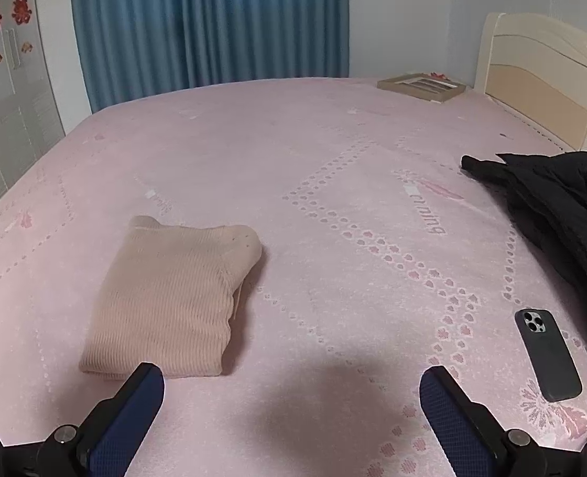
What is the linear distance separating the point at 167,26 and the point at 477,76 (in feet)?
6.543

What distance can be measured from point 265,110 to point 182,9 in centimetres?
136.3

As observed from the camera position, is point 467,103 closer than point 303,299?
No

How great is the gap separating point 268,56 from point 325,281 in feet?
6.658

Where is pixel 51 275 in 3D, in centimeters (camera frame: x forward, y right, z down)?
(49.5, -47.2, 5.8)

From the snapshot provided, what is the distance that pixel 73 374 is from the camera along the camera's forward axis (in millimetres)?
340

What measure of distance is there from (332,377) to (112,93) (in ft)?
8.156

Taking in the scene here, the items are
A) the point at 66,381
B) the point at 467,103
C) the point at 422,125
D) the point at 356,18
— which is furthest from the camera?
the point at 356,18

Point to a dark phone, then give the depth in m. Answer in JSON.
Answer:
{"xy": [547, 354], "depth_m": 0.325}

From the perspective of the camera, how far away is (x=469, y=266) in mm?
484

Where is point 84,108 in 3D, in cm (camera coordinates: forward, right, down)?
(202.3, -164.3, -109.5)

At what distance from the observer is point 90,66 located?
1784 mm

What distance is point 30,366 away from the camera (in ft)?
1.127

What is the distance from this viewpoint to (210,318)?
33.2 centimetres

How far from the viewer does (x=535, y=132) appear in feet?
3.707

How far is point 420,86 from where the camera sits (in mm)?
1401

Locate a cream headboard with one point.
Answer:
(575,84)

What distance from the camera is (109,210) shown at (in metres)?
0.652

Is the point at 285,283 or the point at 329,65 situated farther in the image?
the point at 329,65
